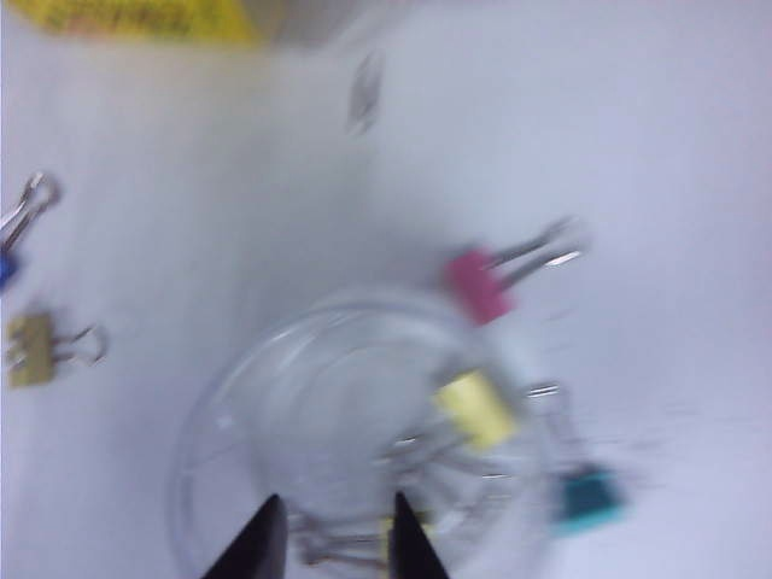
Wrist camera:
Need to know: does aligning with the yellow clip at pixel (479, 411) require a leftward move of the jaws? Reply YES or NO.

NO.

Estimate depth: the yellow clip at pixel (479, 411). Tell me briefly.

The yellow clip at pixel (479, 411) has a depth from the camera of 19.3 cm.

